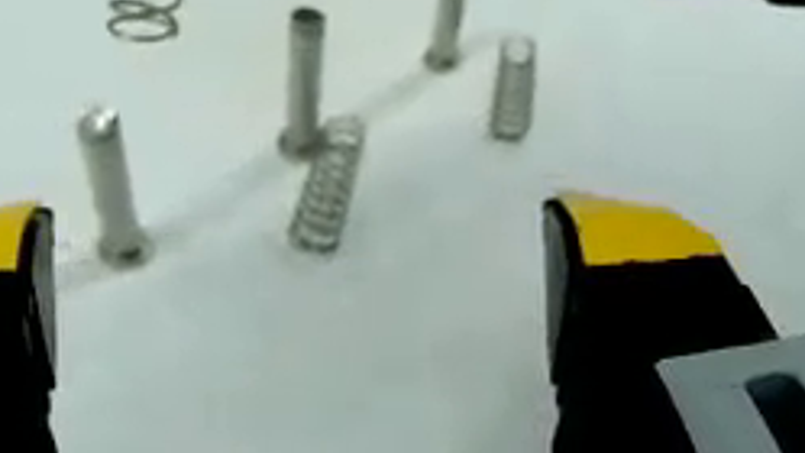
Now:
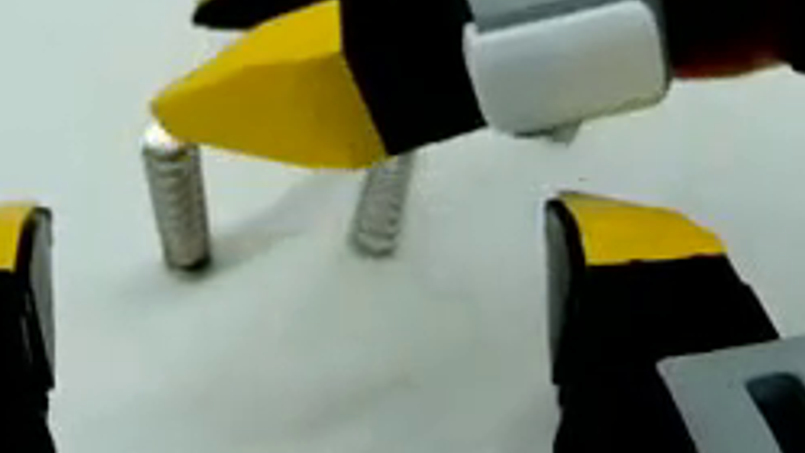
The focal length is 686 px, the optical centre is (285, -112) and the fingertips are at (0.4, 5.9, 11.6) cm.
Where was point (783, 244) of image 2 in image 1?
[746, 248]
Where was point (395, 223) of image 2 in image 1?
[340, 217]
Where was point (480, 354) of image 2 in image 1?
[436, 353]
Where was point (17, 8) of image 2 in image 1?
out of view
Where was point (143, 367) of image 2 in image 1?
[96, 359]
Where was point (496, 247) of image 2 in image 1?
[443, 245]
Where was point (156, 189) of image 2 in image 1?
[91, 174]
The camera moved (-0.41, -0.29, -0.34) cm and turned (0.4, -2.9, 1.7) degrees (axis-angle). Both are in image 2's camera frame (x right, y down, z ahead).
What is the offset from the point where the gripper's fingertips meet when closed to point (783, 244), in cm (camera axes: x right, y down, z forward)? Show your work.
In image 1: (746, 248)
Lens distortion: too large to triangulate
Depth by eye ≈ 17.0 cm
Right of the camera ≈ 17.6 cm
Down from the camera ≈ 12.6 cm
Offset = (right, down, depth) - fingertips = (17.6, 12.6, 17.0) - (0.4, 5.9, 11.6) = (17.2, 6.7, 5.4) cm
Between the fingers? no
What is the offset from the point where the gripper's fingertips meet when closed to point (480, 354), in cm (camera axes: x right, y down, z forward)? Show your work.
In image 1: (436, 353)
Lens distortion: too large to triangulate
Depth by eye ≈ 15.7 cm
Right of the camera ≈ 5.5 cm
Down from the camera ≈ 13.3 cm
Offset = (right, down, depth) - fingertips = (5.5, 13.3, 15.7) - (0.4, 5.9, 11.6) = (5.1, 7.4, 4.1) cm
Between the fingers? no
